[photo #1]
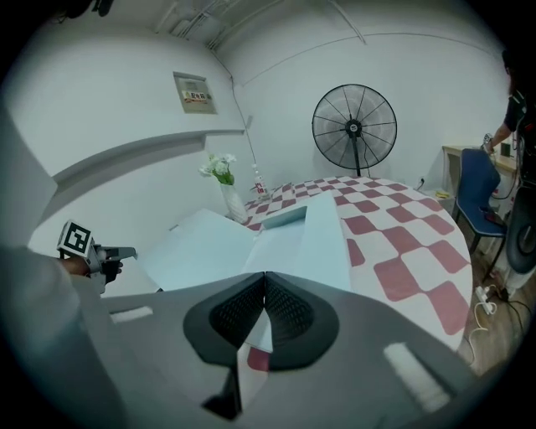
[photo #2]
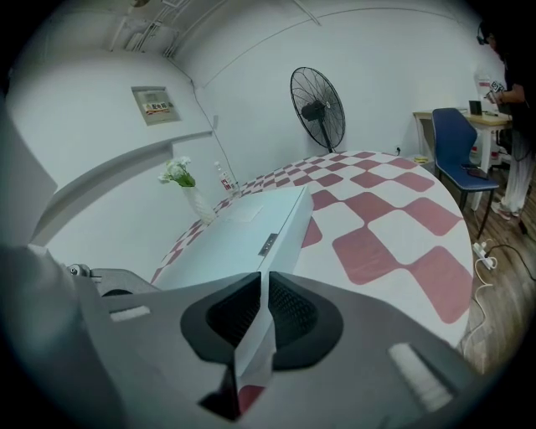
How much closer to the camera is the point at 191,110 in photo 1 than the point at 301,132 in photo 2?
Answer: 0.32 metres
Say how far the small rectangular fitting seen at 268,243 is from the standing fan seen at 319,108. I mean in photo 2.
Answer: 1.27 metres
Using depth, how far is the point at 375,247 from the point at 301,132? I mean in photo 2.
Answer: 1.50 metres
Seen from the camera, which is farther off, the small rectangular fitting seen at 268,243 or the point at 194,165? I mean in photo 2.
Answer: the point at 194,165
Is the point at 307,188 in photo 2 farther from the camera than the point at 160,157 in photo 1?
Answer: no
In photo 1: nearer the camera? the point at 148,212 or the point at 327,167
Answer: the point at 148,212
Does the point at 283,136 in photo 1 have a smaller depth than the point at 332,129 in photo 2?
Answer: no
